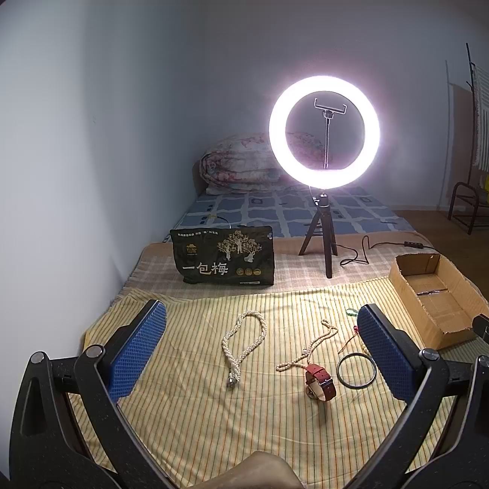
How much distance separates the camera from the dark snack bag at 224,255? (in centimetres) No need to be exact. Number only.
52
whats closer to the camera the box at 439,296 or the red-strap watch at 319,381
red-strap watch
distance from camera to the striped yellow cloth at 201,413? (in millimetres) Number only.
261
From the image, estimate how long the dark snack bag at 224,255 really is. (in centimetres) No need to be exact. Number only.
24
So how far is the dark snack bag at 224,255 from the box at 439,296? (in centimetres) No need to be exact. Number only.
53
